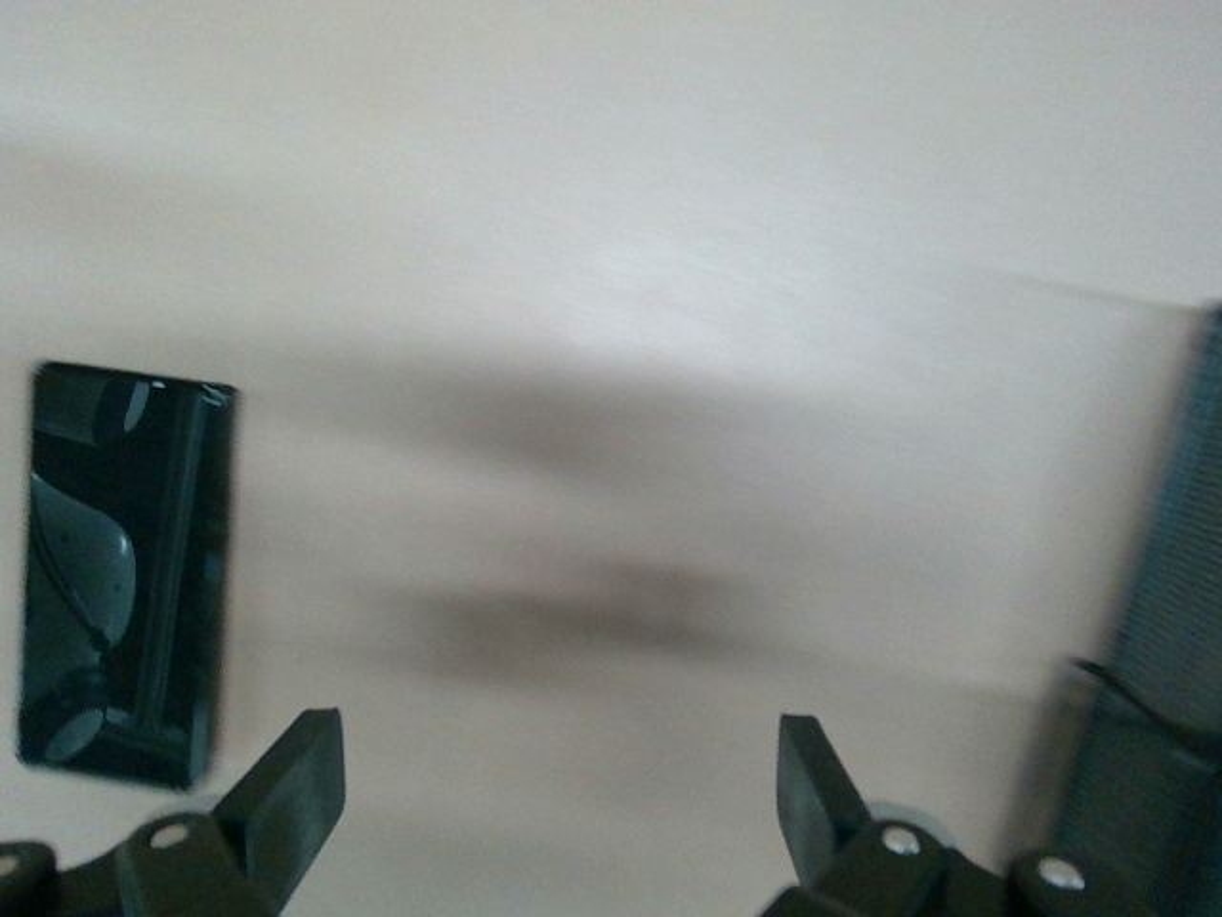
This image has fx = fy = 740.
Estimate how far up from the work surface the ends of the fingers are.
11.3 centimetres
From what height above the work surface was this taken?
26.5 centimetres
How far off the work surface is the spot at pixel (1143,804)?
4.5 centimetres
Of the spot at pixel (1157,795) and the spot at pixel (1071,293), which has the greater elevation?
The spot at pixel (1157,795)
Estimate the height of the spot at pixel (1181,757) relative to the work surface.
5.2 centimetres
